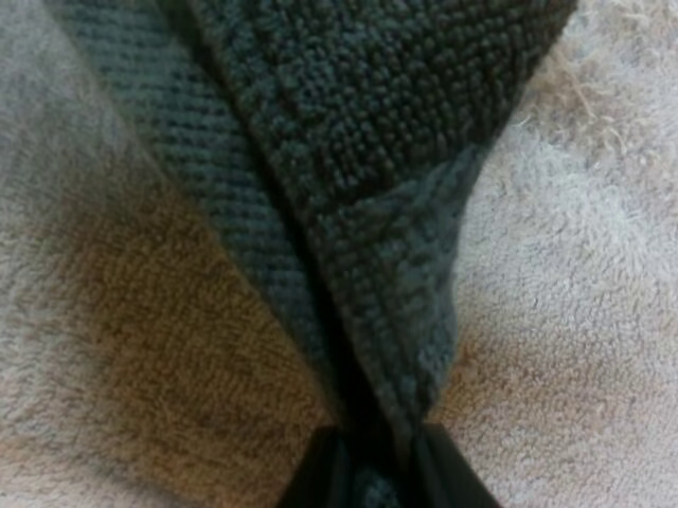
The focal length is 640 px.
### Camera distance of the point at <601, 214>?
about 18.4 cm

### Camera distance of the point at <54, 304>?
about 15.8 cm

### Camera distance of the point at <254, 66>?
about 12.8 cm

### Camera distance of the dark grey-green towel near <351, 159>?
about 12.8 cm

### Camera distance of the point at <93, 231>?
about 15.6 cm

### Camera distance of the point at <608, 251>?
about 18.7 cm

